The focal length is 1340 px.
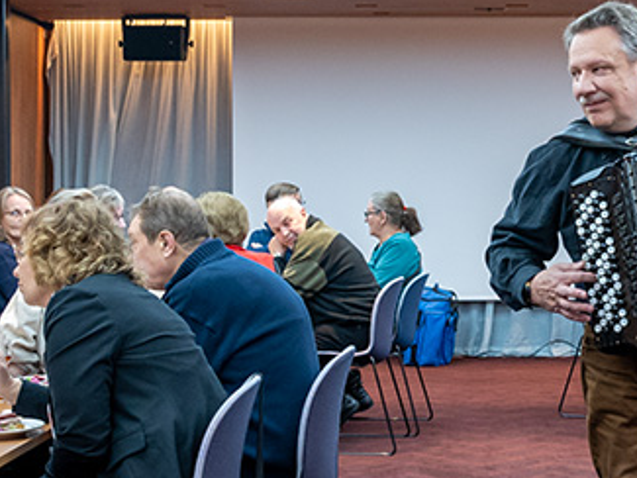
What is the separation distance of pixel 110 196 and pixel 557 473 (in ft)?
8.79

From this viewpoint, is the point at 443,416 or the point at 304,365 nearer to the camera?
the point at 304,365

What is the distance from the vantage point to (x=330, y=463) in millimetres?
3630

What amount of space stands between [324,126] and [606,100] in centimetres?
864

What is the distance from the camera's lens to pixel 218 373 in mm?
3762

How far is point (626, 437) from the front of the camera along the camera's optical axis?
280 centimetres

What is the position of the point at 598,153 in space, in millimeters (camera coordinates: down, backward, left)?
(-189, -2892, -611)

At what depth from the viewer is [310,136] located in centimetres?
1145

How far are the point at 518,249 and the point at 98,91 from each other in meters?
9.55

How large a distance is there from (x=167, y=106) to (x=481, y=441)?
5903 mm

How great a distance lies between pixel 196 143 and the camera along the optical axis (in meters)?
12.1

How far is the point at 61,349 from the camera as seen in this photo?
3.07 meters

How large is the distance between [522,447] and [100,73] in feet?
21.4

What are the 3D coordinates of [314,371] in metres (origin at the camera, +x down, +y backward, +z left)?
(0.37, -3.77, 0.01)

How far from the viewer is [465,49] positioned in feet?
37.2

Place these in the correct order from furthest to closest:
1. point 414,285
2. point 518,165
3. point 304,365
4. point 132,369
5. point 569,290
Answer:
1. point 518,165
2. point 414,285
3. point 304,365
4. point 132,369
5. point 569,290

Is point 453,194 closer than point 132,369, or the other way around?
point 132,369

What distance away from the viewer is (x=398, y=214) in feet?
28.1

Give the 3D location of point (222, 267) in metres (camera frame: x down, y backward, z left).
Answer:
(0.08, -3.77, 0.25)

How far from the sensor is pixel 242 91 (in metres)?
11.5

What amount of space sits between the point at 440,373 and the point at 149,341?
24.2ft

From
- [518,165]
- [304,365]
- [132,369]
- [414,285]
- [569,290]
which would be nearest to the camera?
[569,290]

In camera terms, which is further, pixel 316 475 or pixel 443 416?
pixel 443 416
